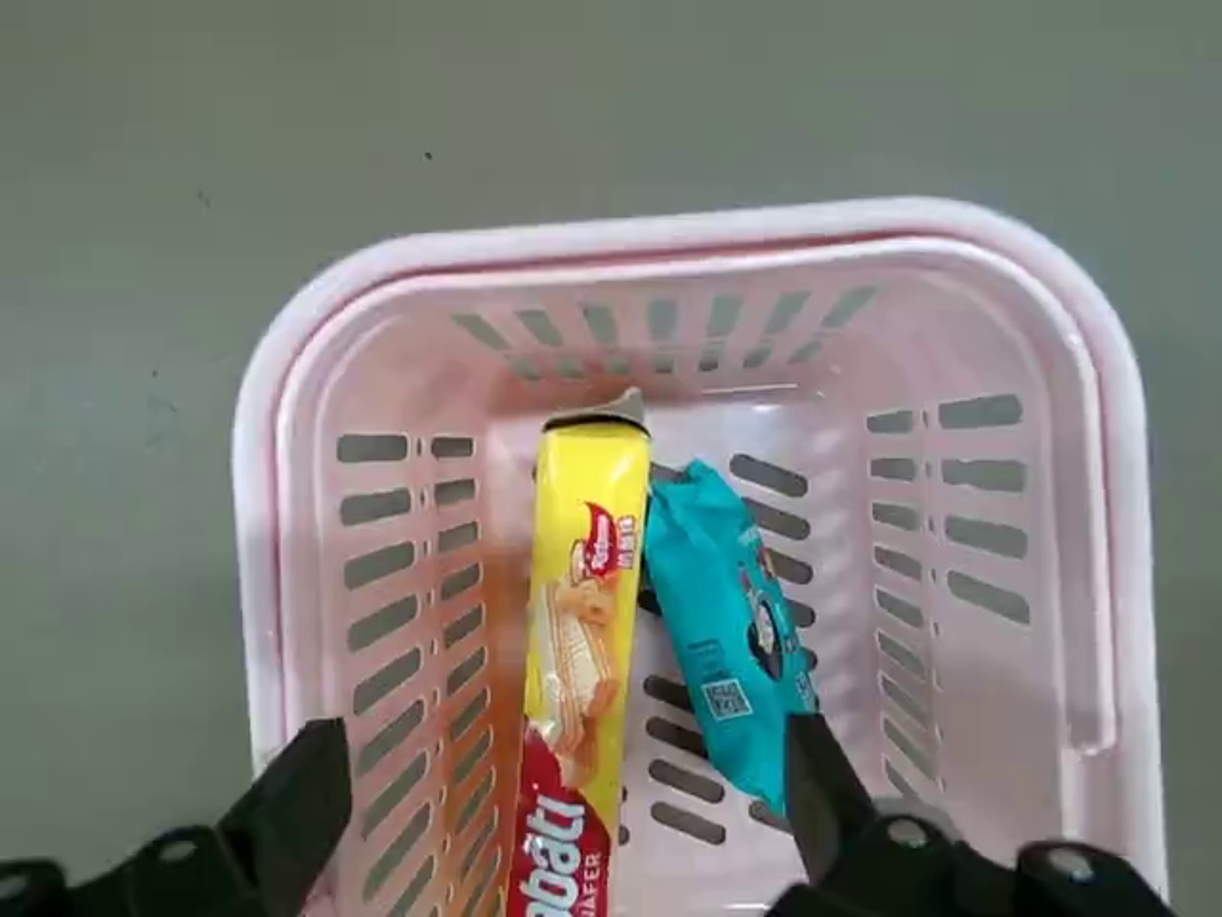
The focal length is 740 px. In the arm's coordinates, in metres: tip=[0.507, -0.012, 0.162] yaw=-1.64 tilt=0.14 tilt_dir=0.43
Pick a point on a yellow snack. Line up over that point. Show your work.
Yellow snack: at (575, 660)
Where the gripper would land: (599, 649)
Gap right in the image ≈ -0.007 m
Gap up in the image ≈ -0.003 m
Image right, in the arm's axes = (cos(yaw), sin(yaw)) = (cos(-1.64), sin(-1.64)) = (-0.069, -0.998)
Image up, in the arm's axes = (-sin(yaw), cos(yaw)) = (0.998, -0.069)
Move = gap right × image right + gap up × image up = -0.007 × (-0.069, -0.998) + (-0.003) × (0.998, -0.069) = (-0.003, 0.007) m
New position = tip + move = (0.507, -0.012) + (-0.003, 0.007) = (0.504, -0.005) m
Length of the move = √((-0.003)² + 0.007²) = 0.008 m
Lined up before moving (within 0.02 m)? 0.008 < 0.02, so yes
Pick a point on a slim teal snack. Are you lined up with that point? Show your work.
Slim teal snack: at (737, 639)
Where the gripper would land: (599, 649)
Gap right in the image ≈ 0.045 m
Gap up in the image ≈ -0.008 m
Image right, in the arm's axes = (cos(yaw), sin(yaw)) = (cos(-1.64), sin(-1.64)) = (-0.069, -0.998)
Image up, in the arm's axes = (-sin(yaw), cos(yaw)) = (0.998, -0.069)
Move = gap right × image right + gap up × image up = 0.045 × (-0.069, -0.998) + (-0.008) × (0.998, -0.069) = (-0.011, -0.044) m
New position = tip + move = (0.507, -0.012) + (-0.011, -0.044) = (0.496, -0.056) m
Length of the move = √((-0.011)² + (-0.044)²) = 0.045 m
Lined up (within 0.02 m)? 0.045 ≥ 0.02, so no
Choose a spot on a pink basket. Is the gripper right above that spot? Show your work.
Pink basket: at (674, 230)
Where the gripper would land: (599, 649)
Gap right in the image ≈ 0.023 m
Gap up in the image ≈ 0.104 m
Image right, in the arm's axes = (cos(yaw), sin(yaw)) = (cos(-1.64), sin(-1.64)) = (-0.069, -0.998)
Image up, in the arm's axes = (-sin(yaw), cos(yaw)) = (0.998, -0.069)
Move = gap right × image right + gap up × image up = 0.023 × (-0.069, -0.998) + 0.104 × (0.998, -0.069) = (0.102, -0.030) m
New position = tip + move = (0.507, -0.012) + (0.102, -0.030) = (0.609, -0.042) m
Length of the move = √(0.102² + (-0.030)²) = 0.106 m
Lined up (within 0.02 m)? 0.106 ≥ 0.02, so no
